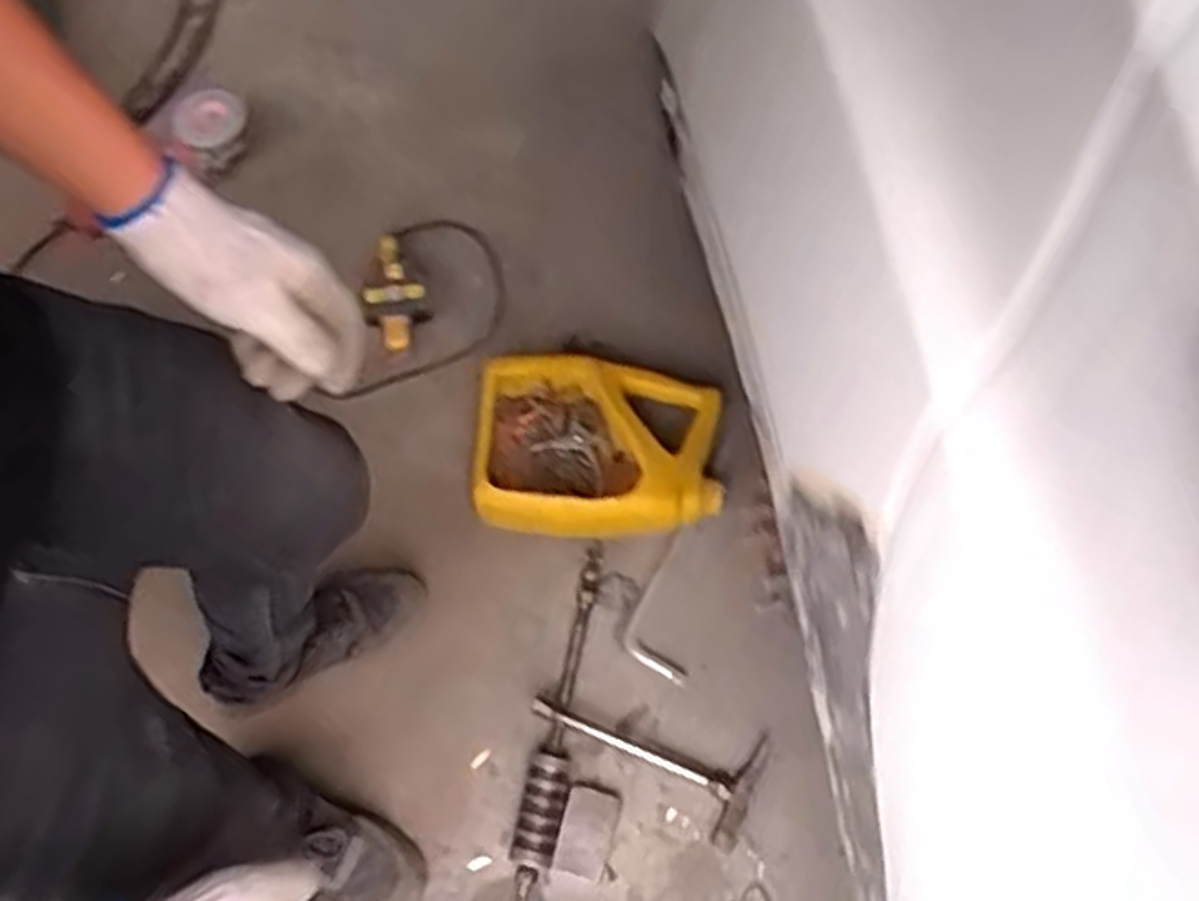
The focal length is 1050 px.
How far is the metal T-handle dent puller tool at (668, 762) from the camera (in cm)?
118.8
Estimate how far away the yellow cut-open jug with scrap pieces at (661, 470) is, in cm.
127.9
